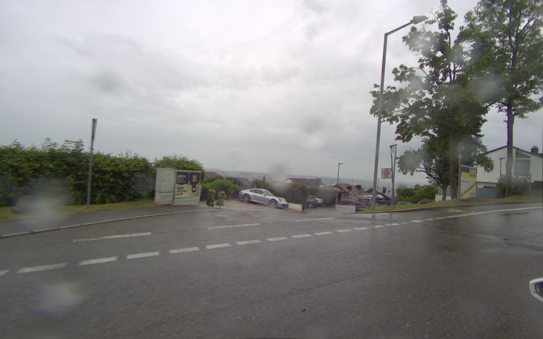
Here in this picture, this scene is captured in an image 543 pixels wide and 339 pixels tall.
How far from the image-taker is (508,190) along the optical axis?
1889cm

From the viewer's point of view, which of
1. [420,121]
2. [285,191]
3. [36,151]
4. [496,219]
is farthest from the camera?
[285,191]

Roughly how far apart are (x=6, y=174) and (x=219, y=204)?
8.40 m

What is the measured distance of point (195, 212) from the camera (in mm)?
10258

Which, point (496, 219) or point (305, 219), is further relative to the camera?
point (496, 219)

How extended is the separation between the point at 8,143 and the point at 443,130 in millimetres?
21312

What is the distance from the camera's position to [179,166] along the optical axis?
1387cm

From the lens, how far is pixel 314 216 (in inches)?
366

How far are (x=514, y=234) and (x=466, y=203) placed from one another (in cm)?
780

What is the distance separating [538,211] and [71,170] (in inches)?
750

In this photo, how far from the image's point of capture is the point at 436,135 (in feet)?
62.9

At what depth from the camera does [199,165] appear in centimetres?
1505

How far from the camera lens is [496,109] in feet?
65.4

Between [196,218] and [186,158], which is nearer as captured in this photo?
[196,218]

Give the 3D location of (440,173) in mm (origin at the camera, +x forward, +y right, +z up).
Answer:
(31733, 19062, -187)

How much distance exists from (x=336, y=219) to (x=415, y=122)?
392 inches

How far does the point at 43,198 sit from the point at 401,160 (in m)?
32.4

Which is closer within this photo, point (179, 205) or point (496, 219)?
point (496, 219)

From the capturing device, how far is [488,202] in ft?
47.5

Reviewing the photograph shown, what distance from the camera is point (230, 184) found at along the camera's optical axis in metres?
24.4

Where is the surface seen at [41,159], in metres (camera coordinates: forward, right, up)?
(10.57, -8.80, 0.43)

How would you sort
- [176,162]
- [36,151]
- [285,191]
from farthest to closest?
1. [285,191]
2. [176,162]
3. [36,151]

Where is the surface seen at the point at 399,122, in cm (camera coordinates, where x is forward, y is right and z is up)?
(1796, 810, 304)
